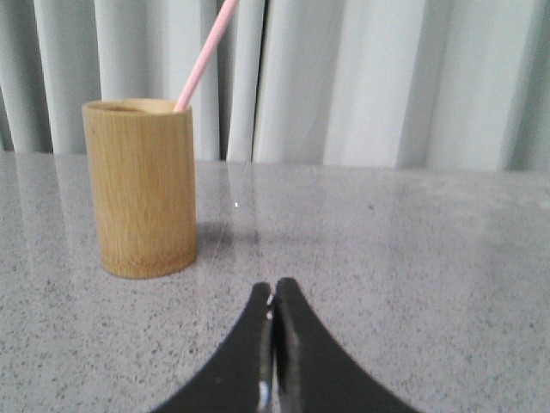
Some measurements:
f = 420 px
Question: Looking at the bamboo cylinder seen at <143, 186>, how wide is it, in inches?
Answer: 3.0 in

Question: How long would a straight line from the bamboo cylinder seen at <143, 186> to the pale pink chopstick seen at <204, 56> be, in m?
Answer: 0.104 m

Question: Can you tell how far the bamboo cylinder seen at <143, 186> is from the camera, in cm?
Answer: 31.0 cm

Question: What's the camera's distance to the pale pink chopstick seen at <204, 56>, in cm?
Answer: 30.6 cm

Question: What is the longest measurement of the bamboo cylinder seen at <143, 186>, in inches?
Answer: 5.9 in

